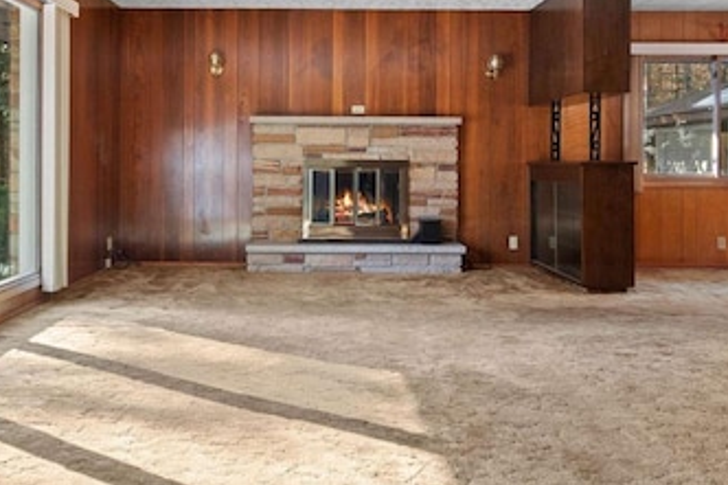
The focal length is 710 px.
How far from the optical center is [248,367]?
12.4 ft

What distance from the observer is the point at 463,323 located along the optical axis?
16.1ft

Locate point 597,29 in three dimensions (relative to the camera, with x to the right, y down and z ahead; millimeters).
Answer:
(1989, -1830, 6051)

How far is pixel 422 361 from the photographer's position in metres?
3.97

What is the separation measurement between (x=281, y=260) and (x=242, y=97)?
1.76 meters

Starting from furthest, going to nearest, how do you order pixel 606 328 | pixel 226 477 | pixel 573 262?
pixel 573 262 > pixel 606 328 > pixel 226 477

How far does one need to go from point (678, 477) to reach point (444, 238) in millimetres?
4923

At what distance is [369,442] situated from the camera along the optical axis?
281cm

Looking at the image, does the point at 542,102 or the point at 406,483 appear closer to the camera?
the point at 406,483

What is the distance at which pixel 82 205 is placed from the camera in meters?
6.38

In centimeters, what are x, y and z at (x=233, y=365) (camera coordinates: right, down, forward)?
(-70, 64, 380)

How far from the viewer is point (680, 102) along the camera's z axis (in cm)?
770

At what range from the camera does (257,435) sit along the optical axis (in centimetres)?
284

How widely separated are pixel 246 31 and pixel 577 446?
5696mm

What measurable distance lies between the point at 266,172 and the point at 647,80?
4192 mm

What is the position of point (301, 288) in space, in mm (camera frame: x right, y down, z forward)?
(-551, 385, 6168)

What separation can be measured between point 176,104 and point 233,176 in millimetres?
971

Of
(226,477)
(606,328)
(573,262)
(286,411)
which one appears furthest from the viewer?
(573,262)

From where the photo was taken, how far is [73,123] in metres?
6.03

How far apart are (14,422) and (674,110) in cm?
708

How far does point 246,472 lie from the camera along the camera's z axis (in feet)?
8.18

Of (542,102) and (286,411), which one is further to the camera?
(542,102)

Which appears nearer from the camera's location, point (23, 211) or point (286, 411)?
point (286, 411)
